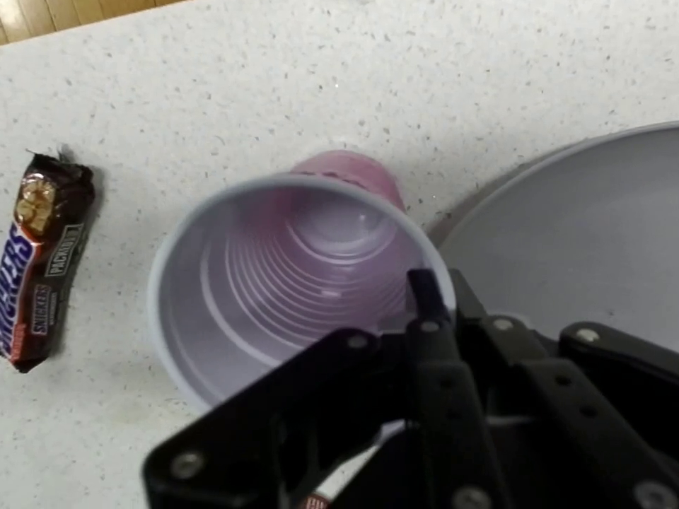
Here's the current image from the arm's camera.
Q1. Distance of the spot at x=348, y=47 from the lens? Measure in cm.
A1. About 23.4 centimetres

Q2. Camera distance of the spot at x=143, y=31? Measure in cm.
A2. About 24.3 centimetres

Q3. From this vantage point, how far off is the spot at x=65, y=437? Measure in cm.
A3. About 33.7 centimetres

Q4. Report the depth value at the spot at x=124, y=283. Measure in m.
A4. About 0.291 metres

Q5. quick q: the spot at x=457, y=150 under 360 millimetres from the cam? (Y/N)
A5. Y

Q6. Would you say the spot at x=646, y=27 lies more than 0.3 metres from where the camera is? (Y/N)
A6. N

